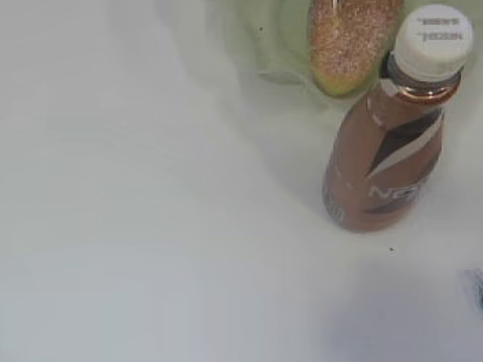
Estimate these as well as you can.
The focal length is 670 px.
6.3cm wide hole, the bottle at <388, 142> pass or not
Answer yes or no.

Yes.

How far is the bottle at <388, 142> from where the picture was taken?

It's about 0.348m away.

